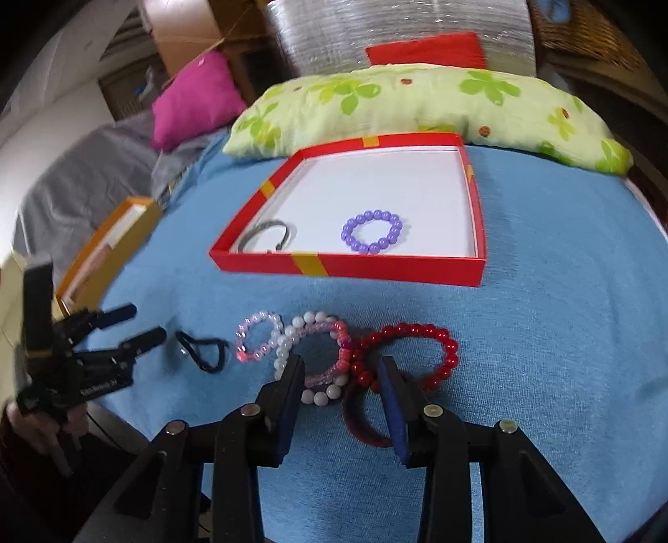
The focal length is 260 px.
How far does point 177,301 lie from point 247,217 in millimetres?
138

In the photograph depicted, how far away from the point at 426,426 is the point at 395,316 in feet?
0.374

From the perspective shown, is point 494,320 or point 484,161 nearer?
point 494,320

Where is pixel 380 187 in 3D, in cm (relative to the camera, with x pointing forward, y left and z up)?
(28.3, -4.9, 12.7)

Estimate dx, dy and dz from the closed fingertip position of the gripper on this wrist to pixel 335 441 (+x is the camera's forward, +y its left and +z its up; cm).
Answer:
(1.2, 0.3, -5.5)

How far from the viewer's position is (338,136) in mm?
384

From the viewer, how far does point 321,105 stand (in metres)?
0.359

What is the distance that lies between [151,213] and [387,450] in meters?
0.663

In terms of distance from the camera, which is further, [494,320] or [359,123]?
[359,123]

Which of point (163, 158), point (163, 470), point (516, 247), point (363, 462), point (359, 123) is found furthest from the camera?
point (163, 158)

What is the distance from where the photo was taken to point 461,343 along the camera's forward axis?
0.504ft

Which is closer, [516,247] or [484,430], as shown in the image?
[484,430]

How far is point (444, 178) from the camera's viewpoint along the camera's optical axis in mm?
267

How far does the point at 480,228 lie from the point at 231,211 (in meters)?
0.353

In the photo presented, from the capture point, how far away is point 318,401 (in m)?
0.154

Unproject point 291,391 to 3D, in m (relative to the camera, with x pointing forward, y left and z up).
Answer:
(0.092, 0.018, -0.037)

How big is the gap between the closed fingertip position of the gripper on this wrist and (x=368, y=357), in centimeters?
4.2

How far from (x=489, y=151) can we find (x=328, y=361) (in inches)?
14.98

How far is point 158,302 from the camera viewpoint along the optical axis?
0.285 meters

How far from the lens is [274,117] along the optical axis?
1.307 ft

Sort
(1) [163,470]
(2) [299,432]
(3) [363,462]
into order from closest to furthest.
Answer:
(1) [163,470] → (3) [363,462] → (2) [299,432]

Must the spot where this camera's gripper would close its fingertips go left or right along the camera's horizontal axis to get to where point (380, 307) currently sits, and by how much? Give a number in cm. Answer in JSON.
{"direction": "right", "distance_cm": 3.0}

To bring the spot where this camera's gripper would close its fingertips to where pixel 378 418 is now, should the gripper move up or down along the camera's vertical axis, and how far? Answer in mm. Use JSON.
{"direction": "down", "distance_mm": 39}

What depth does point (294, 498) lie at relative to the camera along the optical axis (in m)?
0.127

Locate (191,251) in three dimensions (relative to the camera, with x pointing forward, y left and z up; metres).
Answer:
(0.333, 0.218, 0.064)

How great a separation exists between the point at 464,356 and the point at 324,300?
0.115 metres

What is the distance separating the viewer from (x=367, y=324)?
0.182 meters
